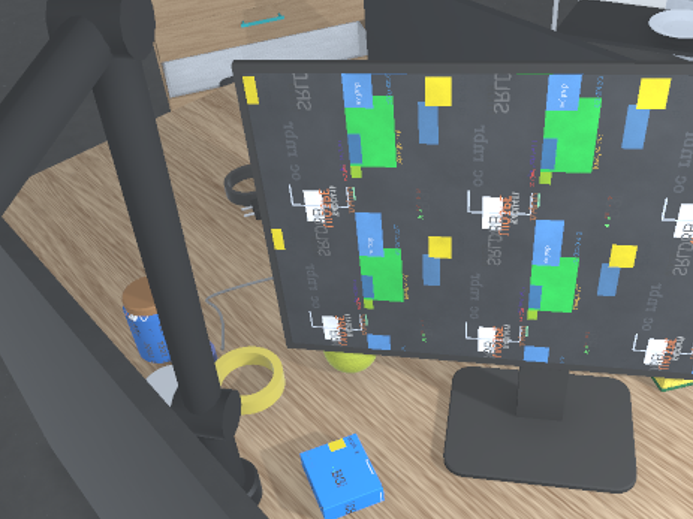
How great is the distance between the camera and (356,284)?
89.7 centimetres

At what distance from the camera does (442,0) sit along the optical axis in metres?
1.691

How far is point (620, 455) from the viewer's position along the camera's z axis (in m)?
0.955

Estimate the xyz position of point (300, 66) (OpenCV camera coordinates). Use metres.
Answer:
(-0.041, -0.171, 0.734)

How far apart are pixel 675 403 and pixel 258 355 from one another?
537 millimetres

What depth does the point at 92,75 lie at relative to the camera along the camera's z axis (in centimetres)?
57.8

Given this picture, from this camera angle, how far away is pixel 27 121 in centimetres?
53.9

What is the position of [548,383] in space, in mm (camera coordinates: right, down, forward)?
(236, 145, 959)

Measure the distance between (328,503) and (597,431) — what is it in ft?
1.100

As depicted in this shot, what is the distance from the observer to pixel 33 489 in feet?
5.950

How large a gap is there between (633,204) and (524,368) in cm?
26.3

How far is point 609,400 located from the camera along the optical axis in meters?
1.017

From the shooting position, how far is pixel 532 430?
99.2cm

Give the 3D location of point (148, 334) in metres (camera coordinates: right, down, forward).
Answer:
(-0.266, 0.101, 1.097)

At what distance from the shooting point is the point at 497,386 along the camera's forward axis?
3.439ft
